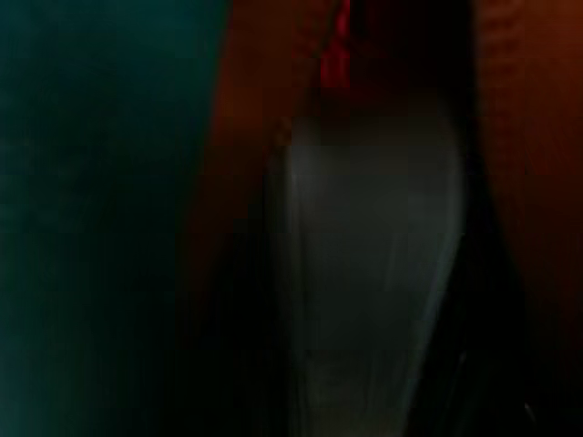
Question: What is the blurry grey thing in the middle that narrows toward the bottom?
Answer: Unclear; a smooth, tapered grey shape

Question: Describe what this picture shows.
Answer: It is a dim, blurry close-up with a tapered grey shape in the middle, orange-brown areas on both sides, a dark teal area on the left and a bit of red at the top.

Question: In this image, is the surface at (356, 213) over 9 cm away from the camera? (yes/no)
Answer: No.

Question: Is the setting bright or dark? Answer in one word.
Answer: Dark

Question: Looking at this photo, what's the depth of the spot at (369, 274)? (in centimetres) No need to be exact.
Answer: 6 cm.

